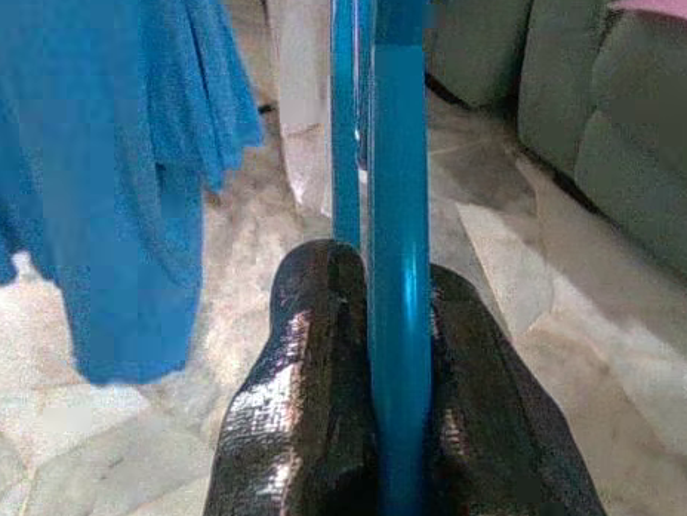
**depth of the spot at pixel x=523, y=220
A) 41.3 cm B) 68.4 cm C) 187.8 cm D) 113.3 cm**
D)

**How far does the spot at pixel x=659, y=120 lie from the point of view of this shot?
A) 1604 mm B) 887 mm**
B)

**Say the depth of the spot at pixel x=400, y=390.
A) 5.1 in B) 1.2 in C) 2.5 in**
C)

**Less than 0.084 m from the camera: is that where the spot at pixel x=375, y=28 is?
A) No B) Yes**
B)

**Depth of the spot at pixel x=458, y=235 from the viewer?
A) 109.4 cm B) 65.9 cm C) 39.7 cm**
A)

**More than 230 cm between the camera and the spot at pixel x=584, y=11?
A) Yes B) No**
B)

